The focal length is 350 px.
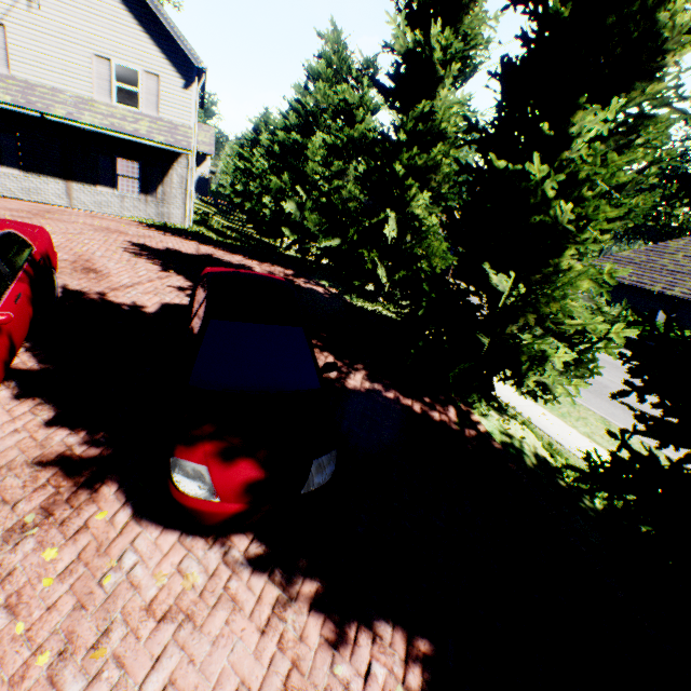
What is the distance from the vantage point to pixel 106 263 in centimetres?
805

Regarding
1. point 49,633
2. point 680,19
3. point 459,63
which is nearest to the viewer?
point 49,633

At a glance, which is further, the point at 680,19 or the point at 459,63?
the point at 459,63

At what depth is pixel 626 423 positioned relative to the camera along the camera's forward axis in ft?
33.8

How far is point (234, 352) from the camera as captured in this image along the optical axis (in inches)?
169

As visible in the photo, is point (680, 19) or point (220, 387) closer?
point (220, 387)

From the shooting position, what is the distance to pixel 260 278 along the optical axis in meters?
5.75

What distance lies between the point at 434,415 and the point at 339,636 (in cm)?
403

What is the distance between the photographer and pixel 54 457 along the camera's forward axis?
3896 mm

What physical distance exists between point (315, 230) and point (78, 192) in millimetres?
10623

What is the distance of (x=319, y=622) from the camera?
10.7ft

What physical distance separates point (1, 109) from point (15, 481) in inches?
696

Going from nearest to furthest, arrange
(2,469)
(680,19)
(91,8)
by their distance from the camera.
(2,469) → (680,19) → (91,8)

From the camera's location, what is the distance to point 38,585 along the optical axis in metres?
2.95

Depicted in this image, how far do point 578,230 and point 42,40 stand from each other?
64.6ft

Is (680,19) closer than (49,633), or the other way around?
(49,633)

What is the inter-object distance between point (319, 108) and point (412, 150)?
11.9 metres

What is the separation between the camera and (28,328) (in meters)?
4.92

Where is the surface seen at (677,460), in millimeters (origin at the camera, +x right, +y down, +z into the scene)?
(3695, 1280, 3846)

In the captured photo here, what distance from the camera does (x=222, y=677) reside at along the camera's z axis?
9.11ft

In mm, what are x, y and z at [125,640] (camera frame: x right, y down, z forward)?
(-1784, 2397, 2805)

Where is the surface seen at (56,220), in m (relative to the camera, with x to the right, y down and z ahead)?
(-9.78, -4.22, 11.70)

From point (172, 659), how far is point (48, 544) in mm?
1585
